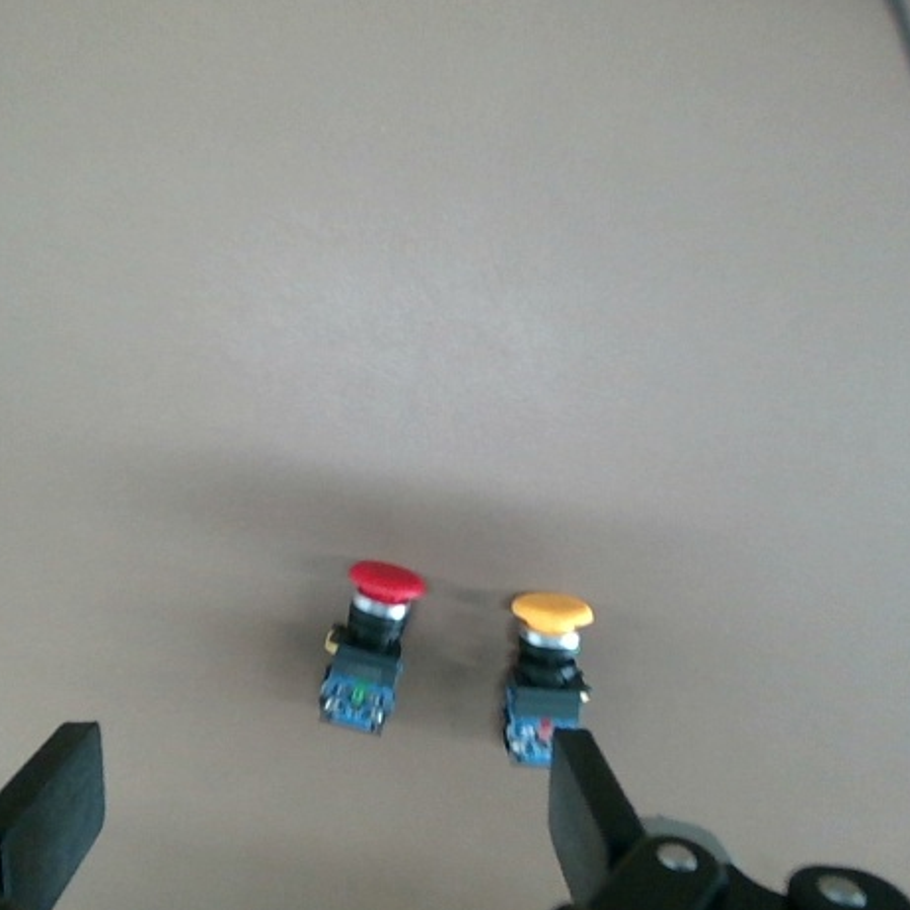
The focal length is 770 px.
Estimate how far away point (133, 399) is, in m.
0.390
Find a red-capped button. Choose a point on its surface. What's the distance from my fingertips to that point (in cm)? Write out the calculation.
Where the fingertips would meet: pixel (333, 747), depth ≈ 16.4 cm
Red-capped button: pixel (385, 583), depth ≈ 36.5 cm
Ahead = object depth − fingertip depth = 36.5 − 16.4 = 20.1 cm
Right of the fingertips ≈ 1.2 cm
Down from the fingertips ≈ -0.5 cm
Straight-line distance = √(ahead² + right² + down²) = √(20.1² + 1.2² + (-0.5)²) = 20.1 cm
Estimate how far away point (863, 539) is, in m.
0.383
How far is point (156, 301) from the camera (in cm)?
38.5
